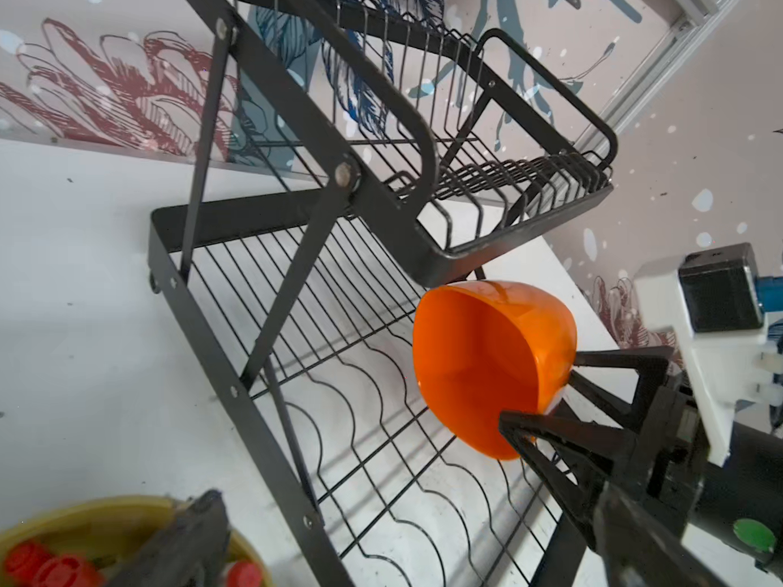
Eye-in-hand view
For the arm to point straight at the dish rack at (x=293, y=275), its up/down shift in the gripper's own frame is 0.6 cm up.
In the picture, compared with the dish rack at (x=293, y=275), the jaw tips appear lower.
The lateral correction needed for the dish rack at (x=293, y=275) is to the left.
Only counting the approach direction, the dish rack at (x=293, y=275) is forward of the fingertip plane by 11.4 cm.
